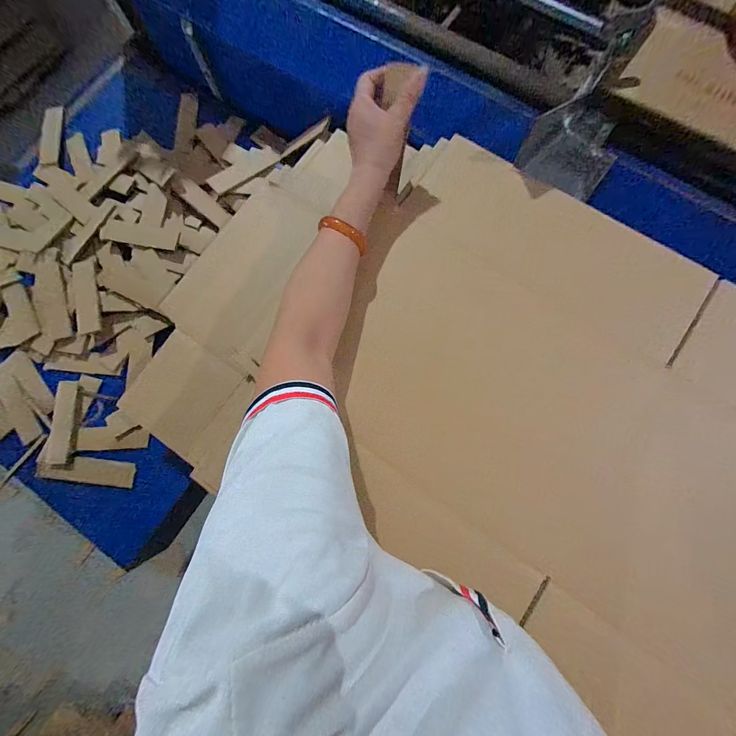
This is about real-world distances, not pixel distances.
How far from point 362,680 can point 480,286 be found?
0.39 meters

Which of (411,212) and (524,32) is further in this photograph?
(524,32)

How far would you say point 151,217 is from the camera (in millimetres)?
559

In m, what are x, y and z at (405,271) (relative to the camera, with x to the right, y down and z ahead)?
(0.048, -0.122, 0.403)

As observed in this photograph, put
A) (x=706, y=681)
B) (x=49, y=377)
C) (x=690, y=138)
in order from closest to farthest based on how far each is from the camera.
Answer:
(x=706, y=681)
(x=690, y=138)
(x=49, y=377)

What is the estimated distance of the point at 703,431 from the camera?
1.171ft

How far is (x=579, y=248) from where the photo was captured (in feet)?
1.32

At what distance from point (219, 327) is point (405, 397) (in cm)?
29.2

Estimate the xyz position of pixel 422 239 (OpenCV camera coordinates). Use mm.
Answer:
(70, -165, 407)

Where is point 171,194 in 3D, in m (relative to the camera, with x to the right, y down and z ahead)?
(-0.347, -0.305, 0.560)

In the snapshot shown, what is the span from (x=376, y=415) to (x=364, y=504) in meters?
0.10

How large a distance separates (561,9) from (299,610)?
787mm

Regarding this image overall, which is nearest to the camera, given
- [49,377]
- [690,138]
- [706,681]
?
[706,681]

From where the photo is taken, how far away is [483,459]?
0.38 m

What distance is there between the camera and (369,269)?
0.39m

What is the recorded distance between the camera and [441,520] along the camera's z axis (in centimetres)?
35.6

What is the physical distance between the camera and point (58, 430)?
1.738 ft

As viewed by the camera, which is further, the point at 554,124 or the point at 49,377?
the point at 49,377

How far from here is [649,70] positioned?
1.229 ft

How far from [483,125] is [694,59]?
0.769 feet

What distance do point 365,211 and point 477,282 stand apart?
16.6 cm

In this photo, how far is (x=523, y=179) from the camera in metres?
0.41

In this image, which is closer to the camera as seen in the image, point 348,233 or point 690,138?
point 348,233
